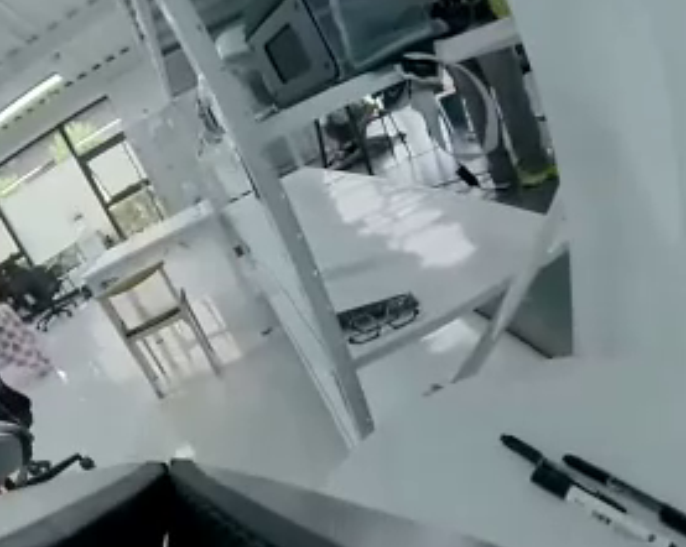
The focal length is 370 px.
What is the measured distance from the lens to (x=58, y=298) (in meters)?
3.11

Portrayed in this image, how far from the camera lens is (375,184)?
154.5 cm

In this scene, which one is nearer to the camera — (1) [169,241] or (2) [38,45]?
(1) [169,241]

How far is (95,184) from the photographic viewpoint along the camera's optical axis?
3179mm

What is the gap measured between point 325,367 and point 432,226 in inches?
24.46

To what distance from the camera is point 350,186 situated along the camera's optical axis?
64.19 inches

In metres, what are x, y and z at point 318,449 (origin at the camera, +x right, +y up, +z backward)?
(-0.056, -0.625, -1.310)

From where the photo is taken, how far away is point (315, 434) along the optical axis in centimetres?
137.5

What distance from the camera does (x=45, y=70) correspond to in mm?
2553

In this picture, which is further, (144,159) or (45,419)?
(144,159)

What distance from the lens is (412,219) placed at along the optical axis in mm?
1131

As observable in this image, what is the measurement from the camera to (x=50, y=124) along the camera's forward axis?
9.476 feet

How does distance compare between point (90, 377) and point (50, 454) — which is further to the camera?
point (90, 377)

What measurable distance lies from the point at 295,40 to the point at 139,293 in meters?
1.51

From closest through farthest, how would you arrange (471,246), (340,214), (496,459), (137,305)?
(496,459)
(471,246)
(340,214)
(137,305)

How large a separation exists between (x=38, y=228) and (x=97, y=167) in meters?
0.93

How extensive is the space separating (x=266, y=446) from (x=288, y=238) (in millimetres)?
1128

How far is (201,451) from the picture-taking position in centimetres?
139.3

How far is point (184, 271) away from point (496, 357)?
2822mm

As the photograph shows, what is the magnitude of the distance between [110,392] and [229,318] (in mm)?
919

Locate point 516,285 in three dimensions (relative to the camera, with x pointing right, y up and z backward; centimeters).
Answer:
(32.1, -2.2, -73.3)

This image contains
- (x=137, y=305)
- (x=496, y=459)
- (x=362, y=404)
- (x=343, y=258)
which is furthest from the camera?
(x=137, y=305)

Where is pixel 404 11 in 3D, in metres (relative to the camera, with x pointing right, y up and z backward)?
(0.122, 0.390, -0.542)
